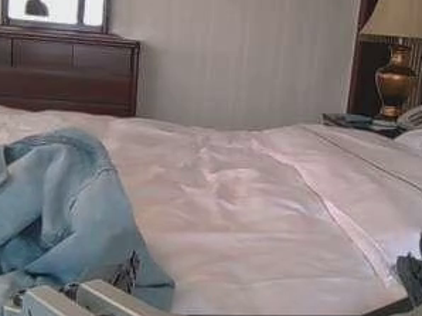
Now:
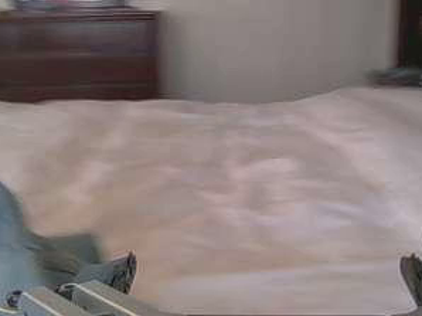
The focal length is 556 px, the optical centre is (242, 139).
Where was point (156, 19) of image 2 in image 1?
[137, 48]
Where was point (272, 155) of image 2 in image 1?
[238, 167]
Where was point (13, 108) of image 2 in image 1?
[15, 112]
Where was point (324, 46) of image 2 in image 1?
[288, 88]
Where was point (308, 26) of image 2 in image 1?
[274, 69]
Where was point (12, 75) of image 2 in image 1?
out of view
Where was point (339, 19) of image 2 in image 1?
[303, 65]
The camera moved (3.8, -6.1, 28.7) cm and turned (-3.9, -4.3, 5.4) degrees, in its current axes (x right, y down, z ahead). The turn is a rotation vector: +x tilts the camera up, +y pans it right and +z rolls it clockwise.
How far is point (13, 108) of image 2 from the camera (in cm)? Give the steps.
Same point in image 1: (15, 112)
Lens distortion: small
Without the rotation = (15, 112) rotated by (3.9, 4.3, -5.4) degrees = (58, 94)
Disparity in x = 58 − 13 = 45 px
Pixels from centre = 58 − 242 = -184 px
Depth = (focal length × move right − pixels from centre × move ahead) / disparity = (556 × 3.8 − (-184) × 28.7) / 45 = (2112.8 − (-5280.8)) / 45 = 7393.6 / 45 = 164.3 cm
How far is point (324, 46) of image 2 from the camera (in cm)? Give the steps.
Same point in image 1: (288, 88)
Lens distortion: small
Without the rotation = (288, 88) rotated by (3.9, 4.3, -5.4) degrees = (324, 43)
Disparity in y = 43 − 46 = -3 px, too small to triangulate
Depth by eye ≈ 375.6 cm
